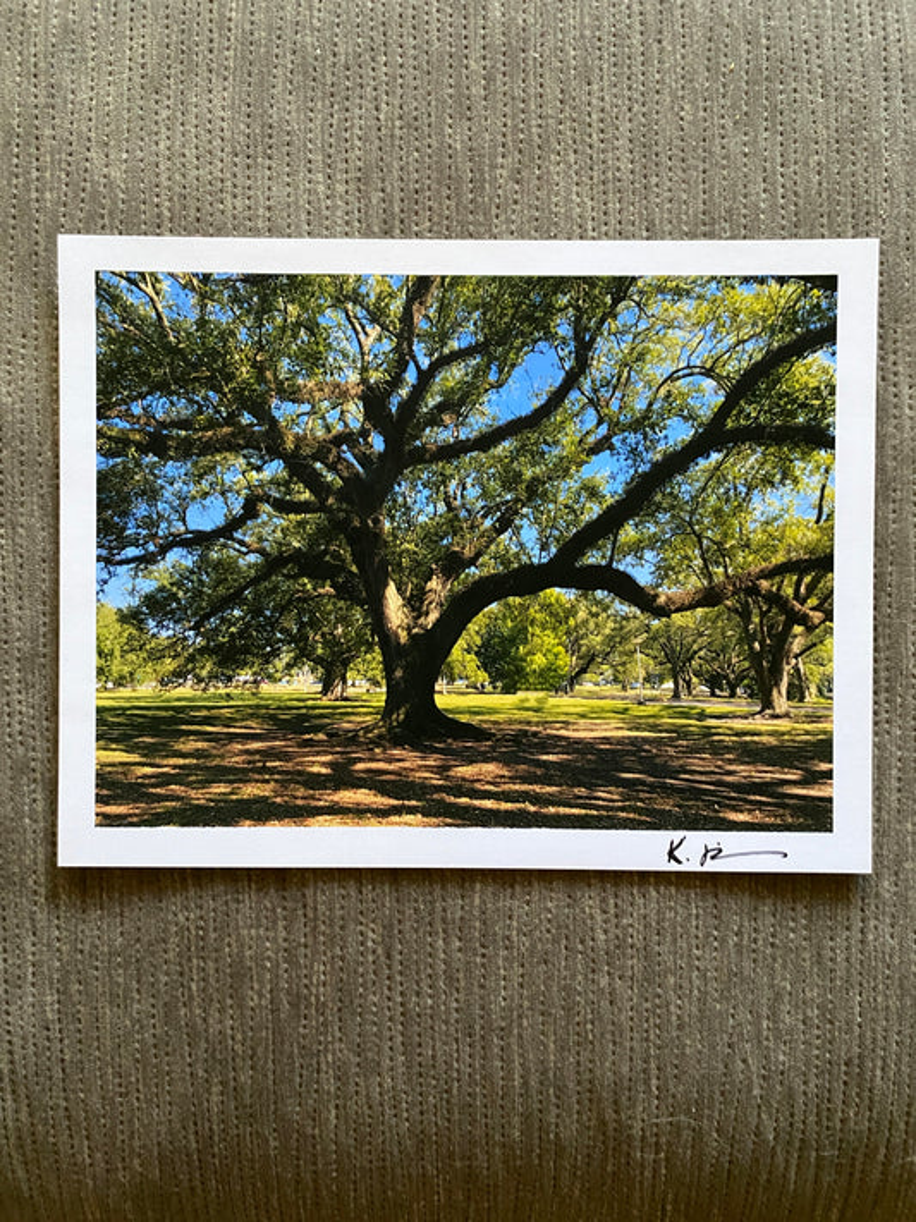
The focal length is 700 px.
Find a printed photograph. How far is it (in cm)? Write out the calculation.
Pixel: (466, 549)
Endpoints: (100, 543), (832, 554)
Size in the image = √((832 - 100)² + (554 - 543)²) = 732 px
True size ≈ 25.0 cm
Depth = focal length · true size / size in the image = 700 · 25.0 / 732 = 23.9 cm
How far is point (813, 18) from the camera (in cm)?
23.7
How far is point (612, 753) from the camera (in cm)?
23.9
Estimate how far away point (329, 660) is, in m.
0.239
